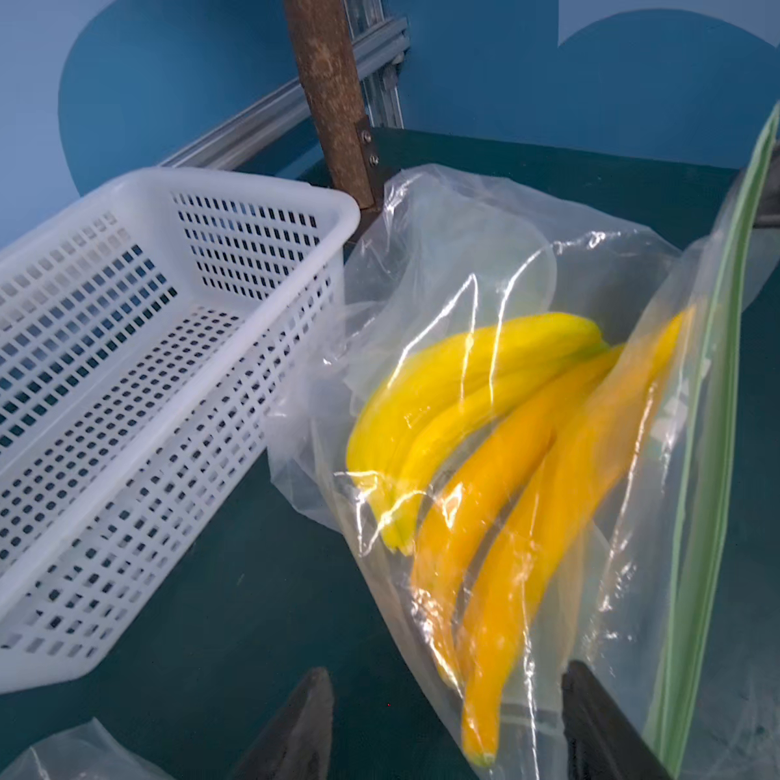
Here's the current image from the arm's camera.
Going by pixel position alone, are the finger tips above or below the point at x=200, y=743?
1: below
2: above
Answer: 2: above
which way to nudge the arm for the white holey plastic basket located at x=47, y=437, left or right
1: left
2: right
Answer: 1: left
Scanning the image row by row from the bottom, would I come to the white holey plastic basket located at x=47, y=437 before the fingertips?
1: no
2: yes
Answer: 1: no
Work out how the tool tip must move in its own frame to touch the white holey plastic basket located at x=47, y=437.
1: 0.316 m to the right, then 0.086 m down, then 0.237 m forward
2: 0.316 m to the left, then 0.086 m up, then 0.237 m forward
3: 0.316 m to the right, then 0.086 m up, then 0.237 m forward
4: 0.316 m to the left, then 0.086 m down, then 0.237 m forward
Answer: 4: 0.316 m to the left, then 0.086 m down, then 0.237 m forward
